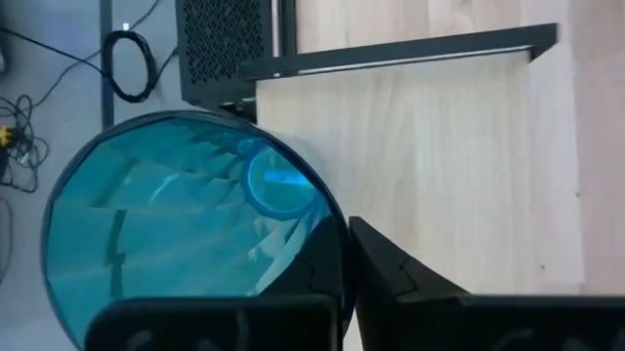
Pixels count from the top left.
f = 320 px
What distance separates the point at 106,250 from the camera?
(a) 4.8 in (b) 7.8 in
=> (a) 4.8 in
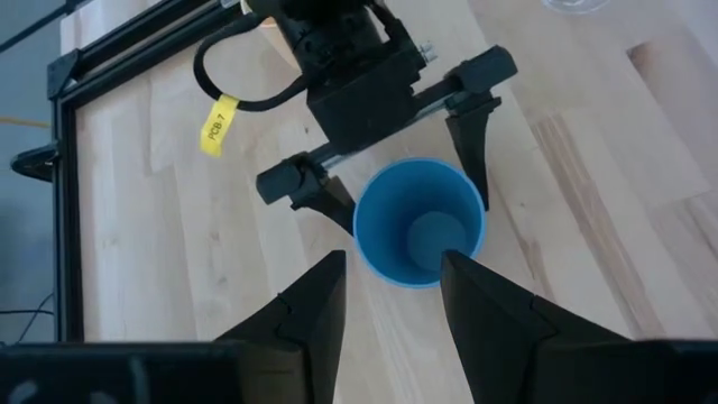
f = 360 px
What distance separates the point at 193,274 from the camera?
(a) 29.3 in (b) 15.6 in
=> (b) 15.6 in
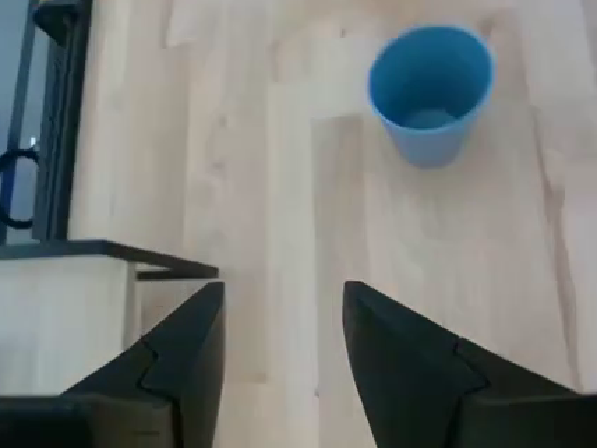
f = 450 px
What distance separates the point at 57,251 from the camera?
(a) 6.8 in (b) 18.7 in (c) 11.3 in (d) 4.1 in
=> (c) 11.3 in
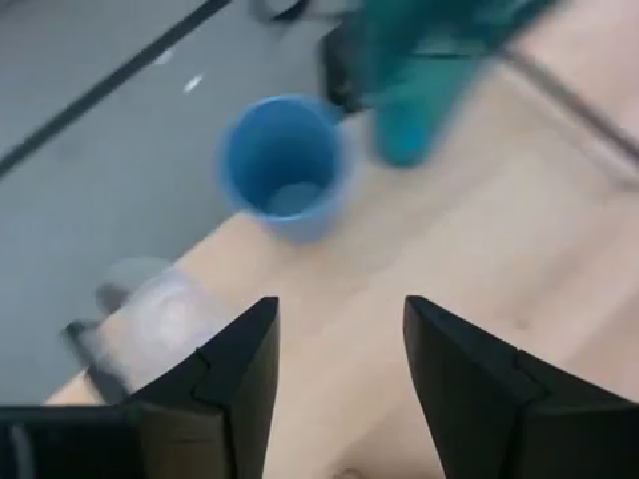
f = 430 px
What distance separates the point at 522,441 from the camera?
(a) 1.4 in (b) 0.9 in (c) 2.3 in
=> (c) 2.3 in
